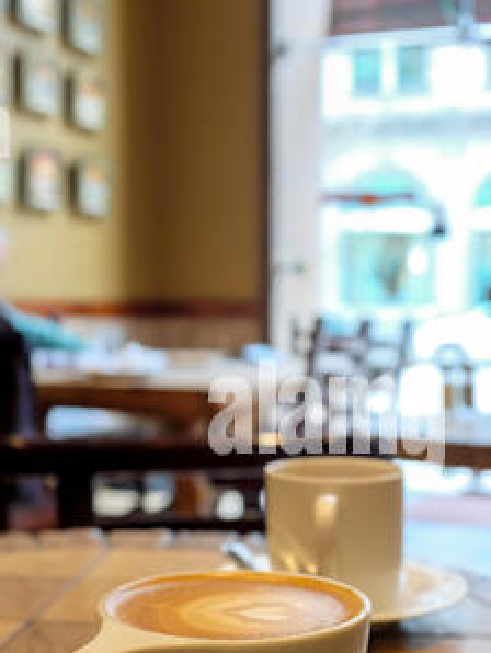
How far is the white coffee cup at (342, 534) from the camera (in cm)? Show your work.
Edges: (374, 458), (375, 613)
Physical size ≈ 11.0 cm
Size in the image = sqrt((375 - 374)^2 + (613 - 458)^2) = 155 px
Focal length ≈ 1030 px
Distance = focal length * physical size / size in the image = 1030 * 11.0 / 155 = 73.1 cm
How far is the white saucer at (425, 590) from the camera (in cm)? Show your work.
Edges: (372, 614), (467, 592)
Physical size ≈ 7.6 cm
Size in the image = sqrt((467 - 372)^2 + (614 - 592)^2) = 98 px
Distance = focal length * physical size / size in the image = 1030 * 7.6 / 98 = 79.9 cm
